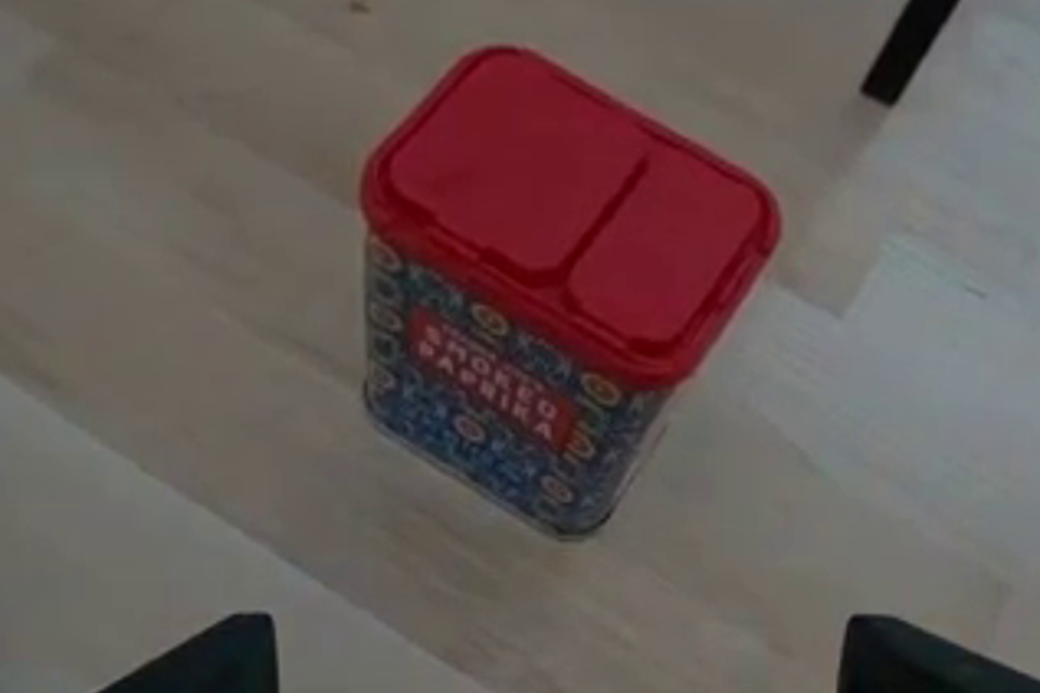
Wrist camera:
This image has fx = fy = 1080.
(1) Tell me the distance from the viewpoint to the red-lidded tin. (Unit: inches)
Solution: 7.1
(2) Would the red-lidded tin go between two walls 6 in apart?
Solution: Yes.
